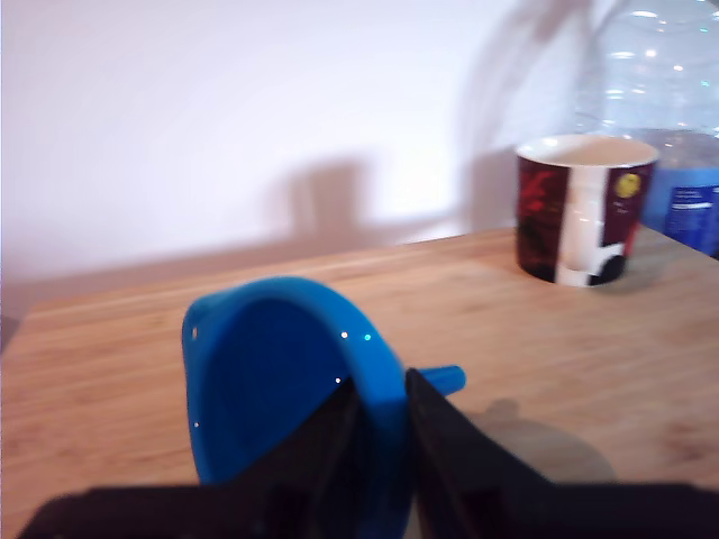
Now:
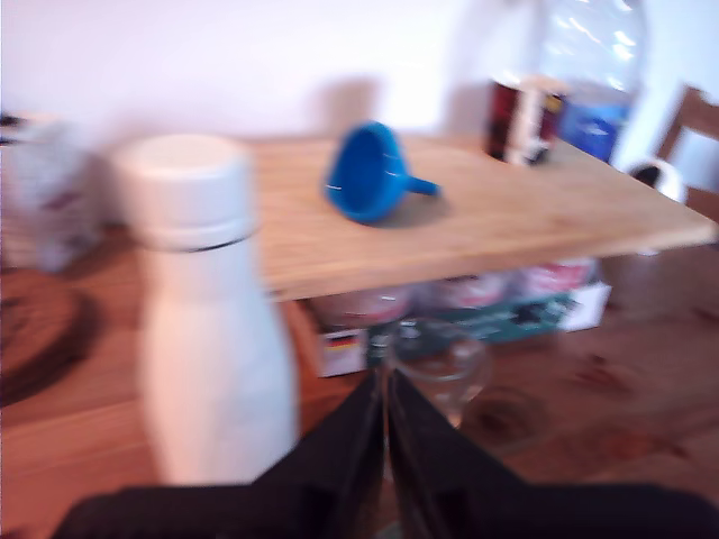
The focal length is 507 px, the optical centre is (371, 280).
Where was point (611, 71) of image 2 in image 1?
[706, 110]
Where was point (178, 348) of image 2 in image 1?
out of view
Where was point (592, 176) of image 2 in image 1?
[713, 303]
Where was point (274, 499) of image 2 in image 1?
on the gripper
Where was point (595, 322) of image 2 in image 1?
out of view
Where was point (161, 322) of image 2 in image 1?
out of view
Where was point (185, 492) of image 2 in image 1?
on the gripper
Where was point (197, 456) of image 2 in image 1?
out of view
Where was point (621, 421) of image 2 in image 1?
out of view
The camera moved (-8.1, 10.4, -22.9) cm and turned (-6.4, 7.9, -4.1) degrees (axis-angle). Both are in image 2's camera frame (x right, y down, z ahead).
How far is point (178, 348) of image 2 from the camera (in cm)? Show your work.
Match in image 1: out of view, so can't triangulate
Estimated depth ~ 21.5 cm
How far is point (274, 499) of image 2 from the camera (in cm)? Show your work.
Match in image 1: it moves with the camera, so can't triangulate
Estimated depth ~ 5.7 cm
